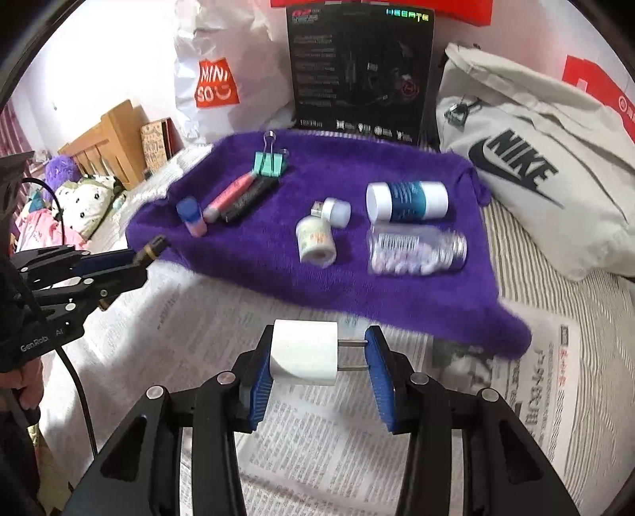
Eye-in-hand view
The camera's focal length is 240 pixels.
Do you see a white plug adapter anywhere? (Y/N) Y
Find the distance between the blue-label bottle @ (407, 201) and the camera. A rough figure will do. 20 centimetres
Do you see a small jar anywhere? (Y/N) Y
